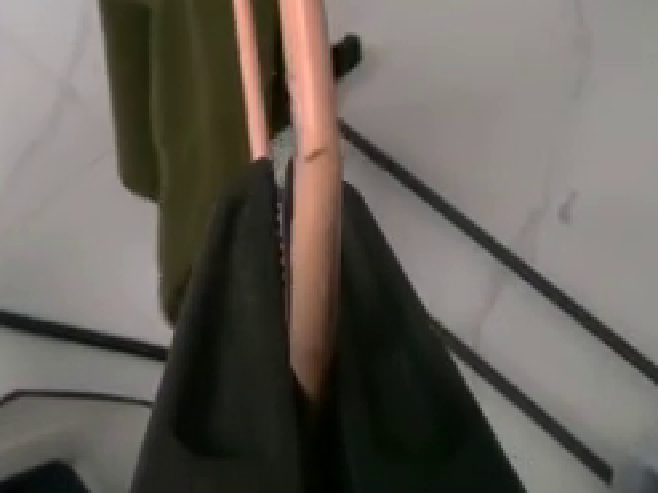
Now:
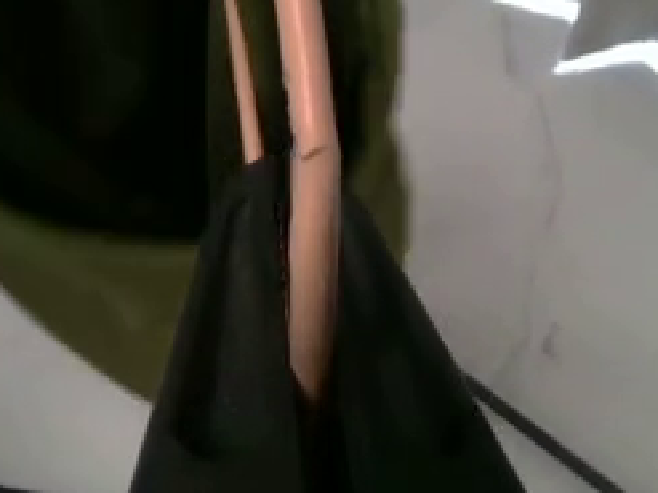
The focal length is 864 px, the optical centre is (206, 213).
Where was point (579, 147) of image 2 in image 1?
[609, 28]
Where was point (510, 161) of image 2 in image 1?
[540, 39]
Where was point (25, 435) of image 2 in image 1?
[66, 278]
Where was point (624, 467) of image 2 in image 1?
[631, 324]
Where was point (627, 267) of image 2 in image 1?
[648, 142]
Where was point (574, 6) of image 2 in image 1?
out of view
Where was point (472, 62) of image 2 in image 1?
out of view
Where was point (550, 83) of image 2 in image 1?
out of view
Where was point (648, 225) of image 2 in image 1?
out of view
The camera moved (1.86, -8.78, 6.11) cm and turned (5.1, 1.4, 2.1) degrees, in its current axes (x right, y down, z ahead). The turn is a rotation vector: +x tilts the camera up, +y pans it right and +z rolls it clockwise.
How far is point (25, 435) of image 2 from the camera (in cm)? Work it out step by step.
Match in image 1: (66, 278)
Lens distortion: small
With the camera's turn undone = (66, 278) rotated by (-5.1, -1.4, -2.1) degrees = (47, 362)
Shift in y = 362 − 435 = -73 px
Pixels from centre = 362 − 213 = 149 px
Depth = (focal length × move down − pixels from centre × move ahead) ÷ shift = (864 × (-8.78) − 149 × 6.11) ÷ (-73) = (-7585.92 − 910.39) ÷ (-73) = -8496.31 ÷ (-73) = 116.4 cm
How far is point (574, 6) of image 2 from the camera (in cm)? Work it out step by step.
Match in image 1: out of view, so can't triangulate
Depth by eye ≈ 136.1 cm
